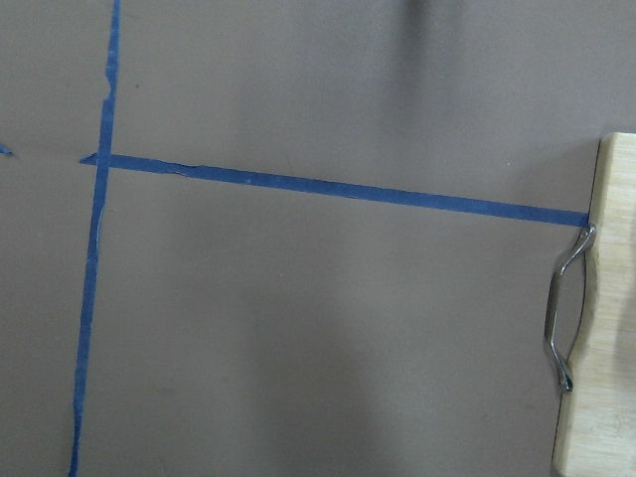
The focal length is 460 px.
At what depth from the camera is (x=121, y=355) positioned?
1.169ft

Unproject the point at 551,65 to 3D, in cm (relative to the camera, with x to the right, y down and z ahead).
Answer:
(16.0, -11.9, 31.7)

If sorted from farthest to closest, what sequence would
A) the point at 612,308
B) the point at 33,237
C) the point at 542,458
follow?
the point at 33,237 → the point at 542,458 → the point at 612,308

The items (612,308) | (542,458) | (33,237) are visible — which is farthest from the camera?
(33,237)

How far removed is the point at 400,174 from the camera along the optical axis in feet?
1.083

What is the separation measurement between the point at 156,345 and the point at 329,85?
234 mm

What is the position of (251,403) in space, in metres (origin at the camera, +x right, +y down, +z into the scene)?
(-0.051, 0.127, 0.349)

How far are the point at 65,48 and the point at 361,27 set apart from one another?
22.3 centimetres

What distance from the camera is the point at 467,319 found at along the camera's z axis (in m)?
0.332

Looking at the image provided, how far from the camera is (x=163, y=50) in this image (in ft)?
1.115

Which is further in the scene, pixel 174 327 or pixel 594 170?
pixel 174 327

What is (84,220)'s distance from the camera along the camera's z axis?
353mm

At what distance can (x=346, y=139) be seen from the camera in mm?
332

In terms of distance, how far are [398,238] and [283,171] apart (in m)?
0.097

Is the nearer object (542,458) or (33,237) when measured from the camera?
(542,458)

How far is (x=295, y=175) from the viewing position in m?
0.337

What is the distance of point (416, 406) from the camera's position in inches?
13.33

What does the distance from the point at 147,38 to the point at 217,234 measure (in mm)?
154

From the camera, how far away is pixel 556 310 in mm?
325

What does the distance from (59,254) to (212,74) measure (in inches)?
7.20

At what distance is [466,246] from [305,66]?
0.174 m

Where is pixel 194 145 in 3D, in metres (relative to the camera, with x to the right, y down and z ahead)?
(-0.093, -0.068, 0.342)

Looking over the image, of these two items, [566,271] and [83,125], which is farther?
[83,125]
